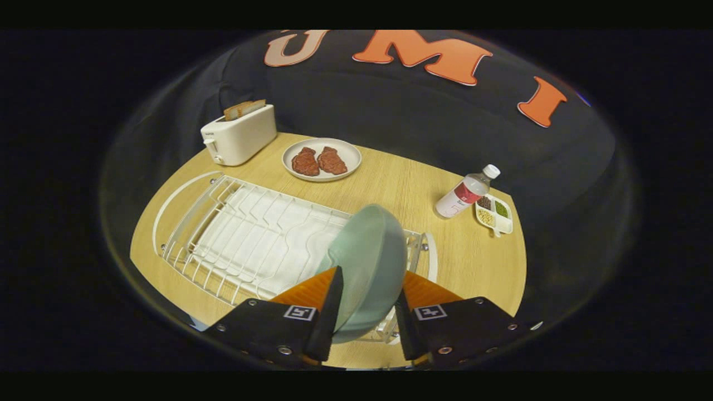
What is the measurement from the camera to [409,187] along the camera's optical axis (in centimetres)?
47.1

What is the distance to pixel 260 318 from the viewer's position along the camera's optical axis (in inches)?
2.40

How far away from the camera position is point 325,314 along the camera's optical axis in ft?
0.259

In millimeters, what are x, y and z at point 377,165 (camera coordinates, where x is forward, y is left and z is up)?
(500, -46, 138)

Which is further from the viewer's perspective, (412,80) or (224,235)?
(412,80)

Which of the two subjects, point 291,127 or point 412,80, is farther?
point 291,127

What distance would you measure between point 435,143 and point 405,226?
336 mm

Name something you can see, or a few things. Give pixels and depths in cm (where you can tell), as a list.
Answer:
- pale green plate [368, 261]
- small bottle [465, 192]: 32.7 cm
- wooden table [401, 189]: 46.2 cm
- white toaster [239, 135]: 33.6 cm
- white wire dish rack [244, 240]

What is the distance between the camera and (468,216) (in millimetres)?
448

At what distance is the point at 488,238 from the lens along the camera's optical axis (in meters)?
0.417

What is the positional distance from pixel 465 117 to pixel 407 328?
0.567m

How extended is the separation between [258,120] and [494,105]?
656 millimetres

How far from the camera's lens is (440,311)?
6.9 cm

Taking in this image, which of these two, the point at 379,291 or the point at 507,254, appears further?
the point at 507,254

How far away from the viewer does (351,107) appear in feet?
1.561

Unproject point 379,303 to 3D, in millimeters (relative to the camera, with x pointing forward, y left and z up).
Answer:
(87, -10, -60)

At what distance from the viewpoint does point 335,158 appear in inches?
17.94

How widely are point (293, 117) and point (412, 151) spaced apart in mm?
439
